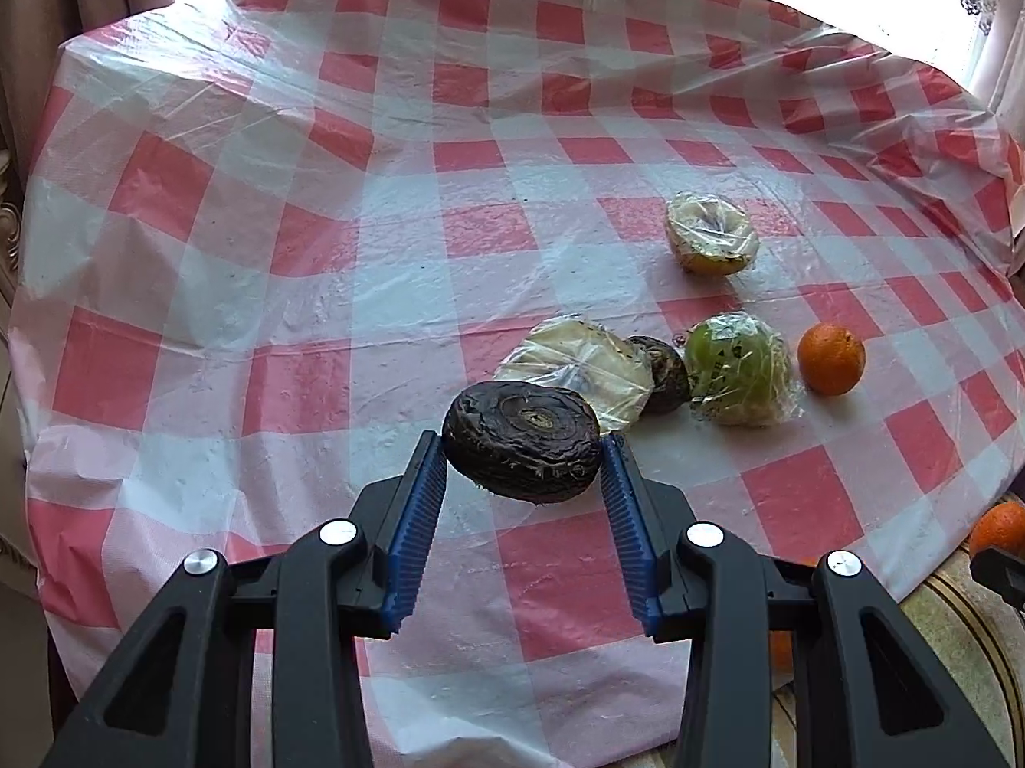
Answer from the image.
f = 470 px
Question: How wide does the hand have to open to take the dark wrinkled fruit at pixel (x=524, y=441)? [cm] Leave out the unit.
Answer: 3.9

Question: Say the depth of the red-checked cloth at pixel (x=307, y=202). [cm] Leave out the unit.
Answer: 29.1

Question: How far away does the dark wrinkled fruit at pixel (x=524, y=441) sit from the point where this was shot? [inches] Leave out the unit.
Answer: 4.3

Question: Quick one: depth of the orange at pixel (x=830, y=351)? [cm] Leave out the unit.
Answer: 21.1

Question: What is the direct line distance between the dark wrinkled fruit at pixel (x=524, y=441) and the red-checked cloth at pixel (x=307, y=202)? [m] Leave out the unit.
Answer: 0.261

